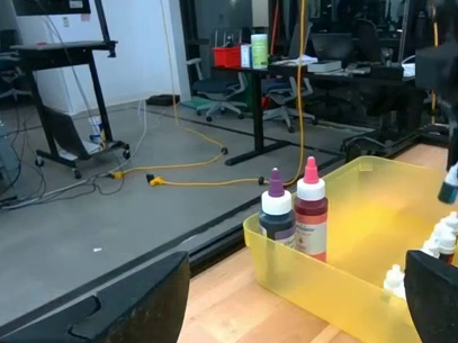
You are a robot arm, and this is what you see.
Q1. Which way is the yellow plastic tray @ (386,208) from the fingertips, left or right, and how far in inches?
A1. right 6.2 inches

Q2. With 10 inches more along my pointing direction, would I still be short of the purple bottle? Write 1 for yes and 0 for no.
A2. 0

Q3. how far do I still have to push forward to be even with the yellow plastic tray
Give it in inches.
A3. 15.0 inches

